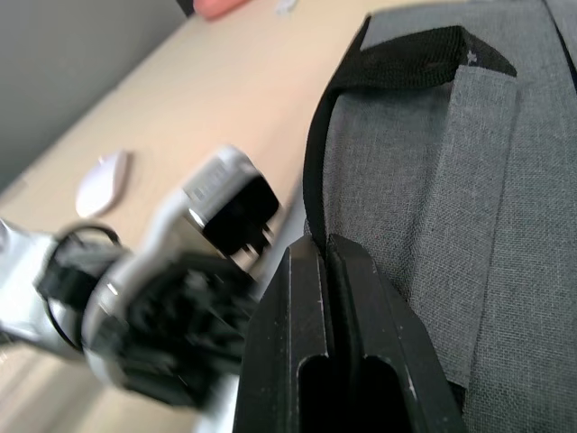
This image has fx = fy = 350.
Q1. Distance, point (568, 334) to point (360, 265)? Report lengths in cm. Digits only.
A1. 5

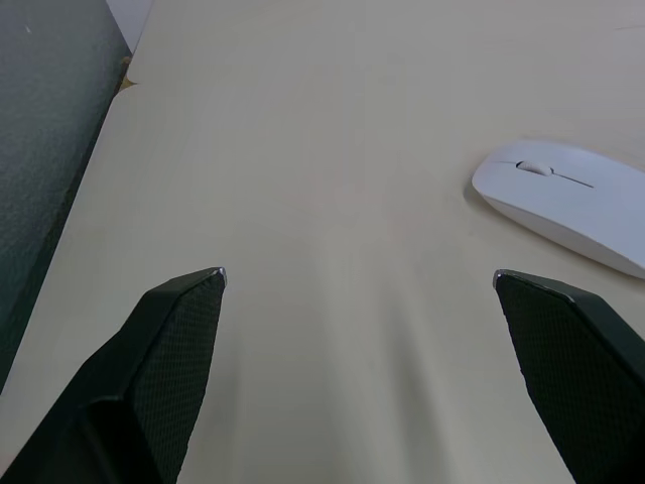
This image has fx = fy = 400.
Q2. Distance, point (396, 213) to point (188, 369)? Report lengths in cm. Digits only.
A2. 17

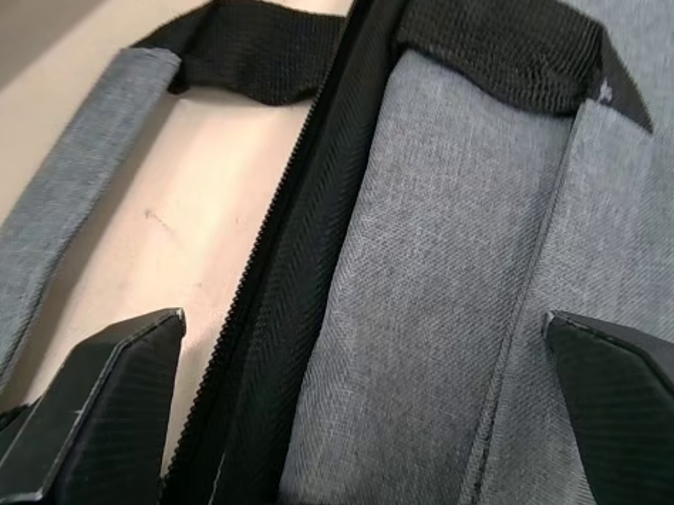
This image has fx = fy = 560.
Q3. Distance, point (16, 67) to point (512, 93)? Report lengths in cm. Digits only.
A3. 12

